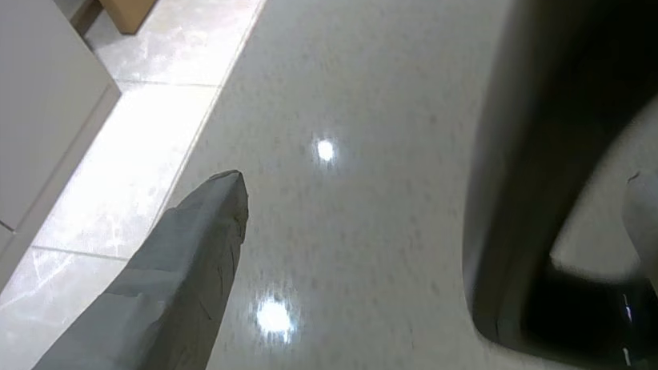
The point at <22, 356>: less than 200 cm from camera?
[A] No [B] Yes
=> [B] Yes
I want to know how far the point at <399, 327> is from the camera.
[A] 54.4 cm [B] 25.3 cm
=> [B] 25.3 cm
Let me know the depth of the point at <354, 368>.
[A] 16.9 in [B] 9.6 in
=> [B] 9.6 in
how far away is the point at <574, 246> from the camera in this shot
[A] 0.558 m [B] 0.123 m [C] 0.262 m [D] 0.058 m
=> [C] 0.262 m
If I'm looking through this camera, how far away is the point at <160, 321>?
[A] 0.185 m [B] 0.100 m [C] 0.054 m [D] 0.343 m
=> [B] 0.100 m
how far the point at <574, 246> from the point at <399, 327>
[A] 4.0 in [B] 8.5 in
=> [A] 4.0 in
